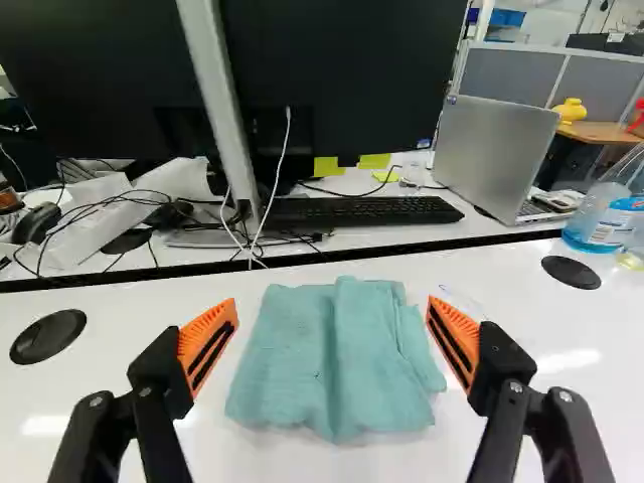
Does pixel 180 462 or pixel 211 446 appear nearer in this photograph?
pixel 180 462

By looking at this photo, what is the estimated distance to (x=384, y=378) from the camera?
0.26m

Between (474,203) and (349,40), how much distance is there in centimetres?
46.4

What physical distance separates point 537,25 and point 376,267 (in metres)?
7.10

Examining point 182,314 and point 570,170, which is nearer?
point 182,314

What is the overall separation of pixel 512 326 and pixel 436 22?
1.580 ft

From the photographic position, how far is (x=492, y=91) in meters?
1.85

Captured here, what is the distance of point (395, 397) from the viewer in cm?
24.4

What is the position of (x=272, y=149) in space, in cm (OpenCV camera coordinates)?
(-11.0, -18.9, 44.8)

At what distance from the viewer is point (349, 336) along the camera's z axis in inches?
11.33

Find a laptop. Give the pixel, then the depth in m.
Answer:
[493,151], 0.525 m

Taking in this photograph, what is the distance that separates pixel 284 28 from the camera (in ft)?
1.03

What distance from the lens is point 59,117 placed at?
324mm

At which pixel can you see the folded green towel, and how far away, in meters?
(332, 362), 0.273 meters

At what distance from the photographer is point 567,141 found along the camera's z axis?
1834 mm

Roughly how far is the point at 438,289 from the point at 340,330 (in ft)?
0.64

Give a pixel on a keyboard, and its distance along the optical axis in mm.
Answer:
[363, 211], 526 mm

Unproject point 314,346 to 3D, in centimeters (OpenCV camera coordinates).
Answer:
(-1.9, 11.3, 28.2)

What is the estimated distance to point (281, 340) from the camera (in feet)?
0.96

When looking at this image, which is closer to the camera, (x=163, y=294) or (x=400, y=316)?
(x=400, y=316)
